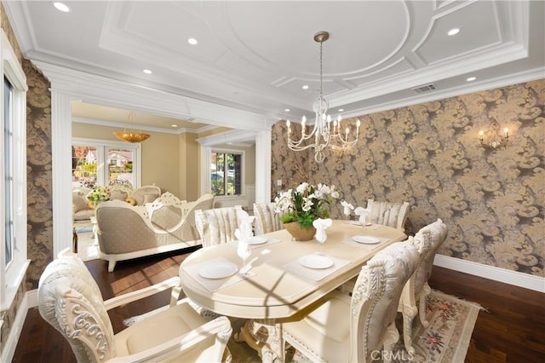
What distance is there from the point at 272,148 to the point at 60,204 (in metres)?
3.13

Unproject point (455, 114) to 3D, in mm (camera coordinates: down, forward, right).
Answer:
(-922, 3230, 2518)

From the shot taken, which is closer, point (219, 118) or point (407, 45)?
point (407, 45)

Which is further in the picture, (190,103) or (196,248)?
(196,248)

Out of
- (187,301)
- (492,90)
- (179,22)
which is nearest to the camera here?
(187,301)

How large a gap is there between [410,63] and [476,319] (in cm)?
274

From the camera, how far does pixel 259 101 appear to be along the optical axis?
149 inches

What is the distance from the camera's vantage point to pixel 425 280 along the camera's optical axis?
1843mm

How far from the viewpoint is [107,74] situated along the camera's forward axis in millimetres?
2705

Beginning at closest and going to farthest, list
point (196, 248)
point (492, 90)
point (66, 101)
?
point (66, 101), point (492, 90), point (196, 248)

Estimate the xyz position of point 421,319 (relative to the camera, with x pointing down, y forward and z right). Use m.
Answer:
(1.18, 2.01, 1.27)

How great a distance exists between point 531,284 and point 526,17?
2832mm

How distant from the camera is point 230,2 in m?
1.82

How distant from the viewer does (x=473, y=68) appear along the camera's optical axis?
2656 mm

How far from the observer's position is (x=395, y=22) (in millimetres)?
2068

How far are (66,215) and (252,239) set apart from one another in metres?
2.10

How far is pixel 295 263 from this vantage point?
1.57m

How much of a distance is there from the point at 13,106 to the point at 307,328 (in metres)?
2.95

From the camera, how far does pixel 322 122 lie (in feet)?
7.98

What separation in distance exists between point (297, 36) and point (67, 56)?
230 cm

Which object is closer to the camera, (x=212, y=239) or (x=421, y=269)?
(x=421, y=269)

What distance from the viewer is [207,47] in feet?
7.98

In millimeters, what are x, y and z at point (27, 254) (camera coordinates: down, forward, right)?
(730, 2348, -2453)
